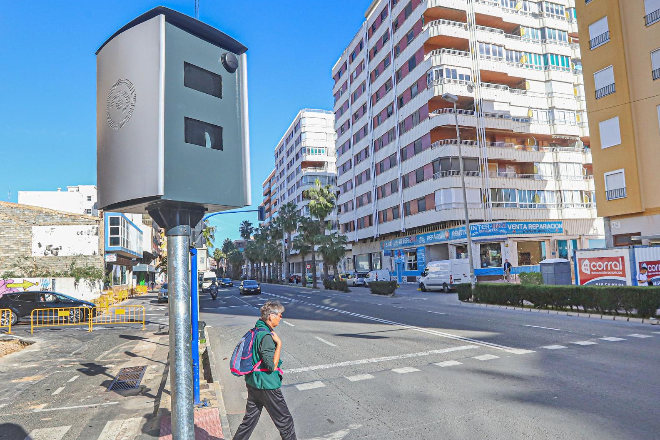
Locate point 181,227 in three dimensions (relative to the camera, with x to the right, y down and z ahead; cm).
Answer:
(-85, 4, 236)

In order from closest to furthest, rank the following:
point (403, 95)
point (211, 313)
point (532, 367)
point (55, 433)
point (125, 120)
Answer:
point (125, 120) < point (55, 433) < point (532, 367) < point (211, 313) < point (403, 95)

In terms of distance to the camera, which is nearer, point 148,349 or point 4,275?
point 148,349

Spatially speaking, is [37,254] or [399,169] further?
[399,169]

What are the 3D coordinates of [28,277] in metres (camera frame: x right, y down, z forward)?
(-20.63, 3.89, 27.40)

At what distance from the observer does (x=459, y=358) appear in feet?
30.5

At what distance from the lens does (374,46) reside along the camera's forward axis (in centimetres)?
5418

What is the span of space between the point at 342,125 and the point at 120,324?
51.9 metres

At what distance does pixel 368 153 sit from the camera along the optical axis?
5655cm

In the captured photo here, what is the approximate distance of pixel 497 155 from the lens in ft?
142

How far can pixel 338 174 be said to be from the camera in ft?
222

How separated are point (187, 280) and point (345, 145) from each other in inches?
2499

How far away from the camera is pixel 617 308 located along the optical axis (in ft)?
51.8

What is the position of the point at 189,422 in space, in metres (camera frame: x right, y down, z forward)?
(-0.78, 1.12, 2.27)

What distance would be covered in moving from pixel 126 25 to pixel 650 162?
34440mm

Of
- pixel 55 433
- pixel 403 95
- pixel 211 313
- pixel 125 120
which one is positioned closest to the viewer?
pixel 125 120

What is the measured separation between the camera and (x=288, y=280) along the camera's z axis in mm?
69590

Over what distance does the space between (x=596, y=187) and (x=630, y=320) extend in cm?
2051

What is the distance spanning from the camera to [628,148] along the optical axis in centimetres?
2981

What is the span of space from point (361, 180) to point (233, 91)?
5640cm

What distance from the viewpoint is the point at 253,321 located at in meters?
17.8

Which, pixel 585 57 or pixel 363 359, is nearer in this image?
pixel 363 359

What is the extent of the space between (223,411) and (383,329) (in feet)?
27.1
